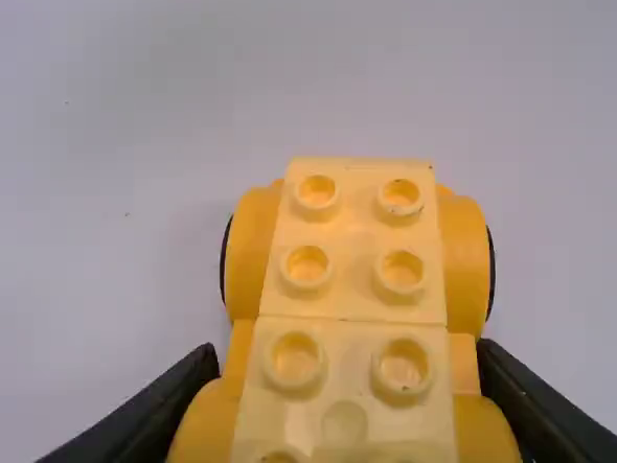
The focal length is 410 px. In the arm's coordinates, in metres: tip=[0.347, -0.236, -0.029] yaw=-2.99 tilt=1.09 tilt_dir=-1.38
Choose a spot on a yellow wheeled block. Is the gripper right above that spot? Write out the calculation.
Yellow wheeled block: pixel (357, 300)
Spot straight below the gripper: (345, 364)
Error right in the picture ≈ 0.004 m
Error up in the picture ≈ 0.001 m
Picture right, in the arm's axes = (cos(yaw), sin(yaw)) = (cos(-2.99), sin(-2.99)) = (-0.989, -0.151)
Picture up, in the arm's axes = (-sin(yaw), cos(yaw)) = (0.151, -0.989)
Move = error right * picture right + error up * picture up = 0.004 * (-0.989, -0.151) + 0.001 * (0.151, -0.989) = (-0.004, -0.002) m
New position = tip + move = (0.347, -0.236) + (-0.004, -0.002) = (0.343, -0.238) m
Length of the move = sqrt((-0.004)^2 + (-0.002)^2) = 0.004 m
Lined up (within 0.02 m)? 0.004 < 0.02, so yes
